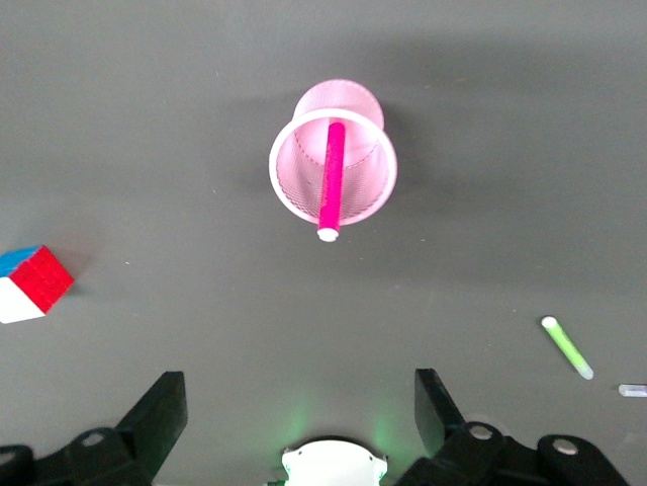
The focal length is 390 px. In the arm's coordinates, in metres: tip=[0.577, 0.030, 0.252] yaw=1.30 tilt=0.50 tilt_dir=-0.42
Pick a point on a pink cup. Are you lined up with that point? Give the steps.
Pink cup: pixel (301, 162)
Going straight down, the gripper lands at: (326, 223)
Error right in the picture ~ -0.029 m
Error up in the picture ~ 0.012 m
Picture right, in the arm's axes = (cos(yaw), sin(yaw)) = (cos(1.30), sin(1.30)) = (0.267, 0.964)
Picture up, in the arm's axes = (-sin(yaw), cos(yaw)) = (-0.964, 0.267)
Move = error right * picture right + error up * picture up = -0.029 * (0.267, 0.964) + 0.012 * (-0.964, 0.267) = (-0.019, -0.025) m
Target = tip + move = (0.577, 0.030) + (-0.019, -0.025) = (0.558, 0.005) m
Distance to move = sqrt((-0.019)**2 + (-0.025)**2) = 0.031 m
Lined up (within 0.02 m)? 0.031 >= 0.02, so no
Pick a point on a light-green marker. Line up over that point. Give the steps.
Light-green marker: pixel (549, 323)
Going straight down, the gripper lands at: (326, 223)
Error right in the picture ~ 0.260 m
Error up in the picture ~ -0.200 m
Picture right, in the arm's axes = (cos(yaw), sin(yaw)) = (cos(1.30), sin(1.30)) = (0.267, 0.964)
Picture up, in the arm's axes = (-sin(yaw), cos(yaw)) = (-0.964, 0.267)
Move = error right * picture right + error up * picture up = 0.260 * (0.267, 0.964) + (-0.200) * (-0.964, 0.267) = (0.262, 0.197) m
Target = tip + move = (0.577, 0.030) + (0.262, 0.197) = (0.839, 0.227) m
Distance to move = sqrt(0.262**2 + 0.197**2) = 0.328 m
Lined up before moving (within 0.02 m)? 0.328 >= 0.02, so no
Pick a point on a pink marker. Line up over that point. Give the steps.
Pink marker: pixel (334, 169)
Going straight down, the gripper lands at: (326, 223)
Error right in the picture ~ 0.004 m
Error up in the picture ~ 0.028 m
Picture right, in the arm's axes = (cos(yaw), sin(yaw)) = (cos(1.30), sin(1.30)) = (0.267, 0.964)
Picture up, in the arm's axes = (-sin(yaw), cos(yaw)) = (-0.964, 0.267)
Move = error right * picture right + error up * picture up = 0.004 * (0.267, 0.964) + 0.028 * (-0.964, 0.267) = (-0.026, 0.011) m
Target = tip + move = (0.577, 0.030) + (-0.026, 0.011) = (0.551, 0.041) m
Distance to move = sqrt((-0.026)**2 + 0.011**2) = 0.028 m
Lined up before moving (within 0.02 m)? 0.028 >= 0.02, so no
